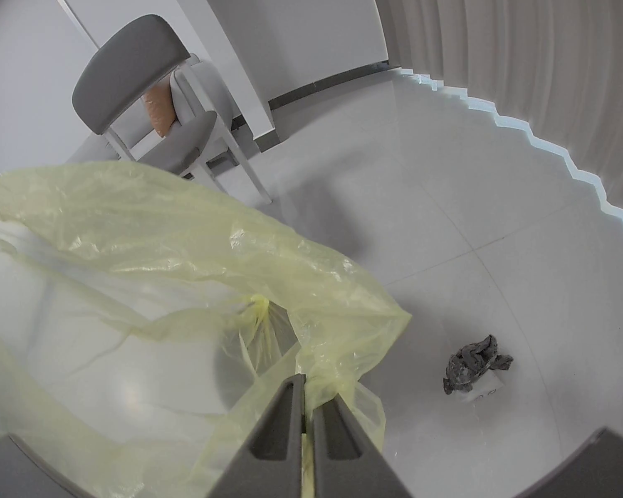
The camera depth at pixel (329, 67) is one hundred forty-seven centimetres.
Pixel (407, 224) is at a depth of sixty-two centimetres.
Comparing pixel (393, 178) with pixel (479, 399), the nearer to the camera is pixel (479, 399).
The distance from the camera to pixel (492, 321) is thirty-nine centimetres.
